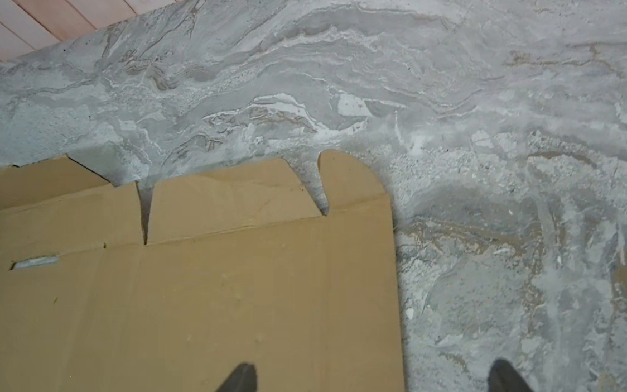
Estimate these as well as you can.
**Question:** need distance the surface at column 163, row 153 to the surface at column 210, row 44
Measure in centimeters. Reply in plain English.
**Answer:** Straight-line distance, the surface at column 163, row 153 to the surface at column 210, row 44: 13.0 centimeters.

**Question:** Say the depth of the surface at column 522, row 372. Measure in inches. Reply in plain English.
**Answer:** The surface at column 522, row 372 appears at a camera distance of 7.5 inches.

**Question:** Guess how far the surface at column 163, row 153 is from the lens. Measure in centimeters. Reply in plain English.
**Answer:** The surface at column 163, row 153 sits 38.4 centimeters from the camera.

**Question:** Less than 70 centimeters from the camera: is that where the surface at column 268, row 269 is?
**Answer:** yes

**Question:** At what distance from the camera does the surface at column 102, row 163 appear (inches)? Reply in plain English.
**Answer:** Relative to the camera, the surface at column 102, row 163 sits at a depth of 16.4 inches.

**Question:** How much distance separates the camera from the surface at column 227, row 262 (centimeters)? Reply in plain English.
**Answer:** Seen from the camera, the surface at column 227, row 262 lies at a depth of 30.0 centimeters.

